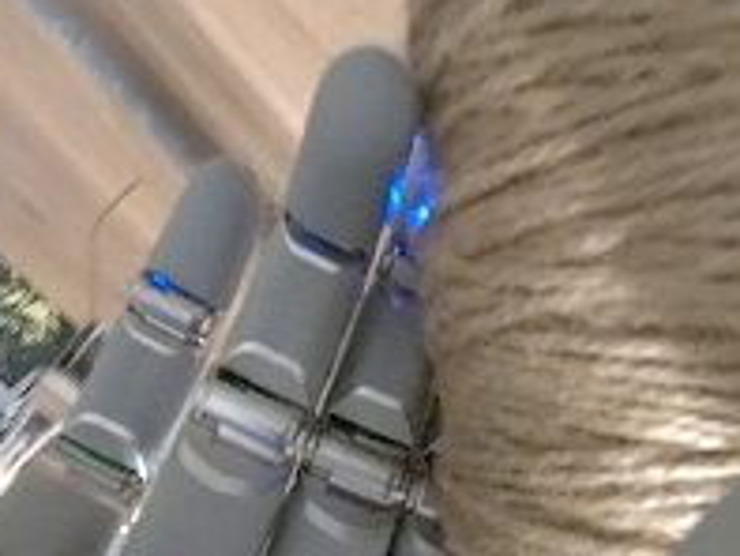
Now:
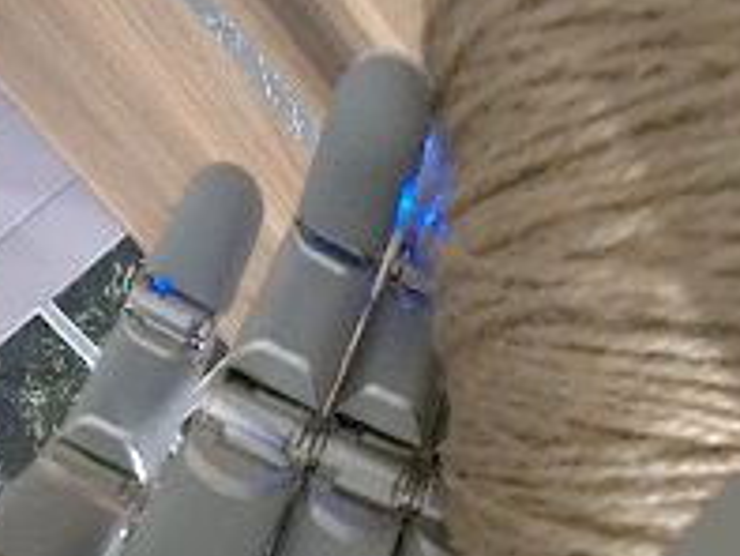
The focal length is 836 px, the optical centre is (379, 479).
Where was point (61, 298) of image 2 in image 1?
out of view
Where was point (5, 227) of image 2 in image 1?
out of view
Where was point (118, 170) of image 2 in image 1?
out of view
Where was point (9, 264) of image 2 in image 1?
out of view
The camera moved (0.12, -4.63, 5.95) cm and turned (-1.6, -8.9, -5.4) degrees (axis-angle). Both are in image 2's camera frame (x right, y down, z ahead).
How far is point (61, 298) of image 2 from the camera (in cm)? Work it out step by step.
Same point in image 1: out of view, so can't triangulate
Depth by eye ≈ 59.9 cm
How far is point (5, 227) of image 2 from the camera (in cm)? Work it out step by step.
Same point in image 1: out of view, so can't triangulate
Depth by eye ≈ 58.7 cm
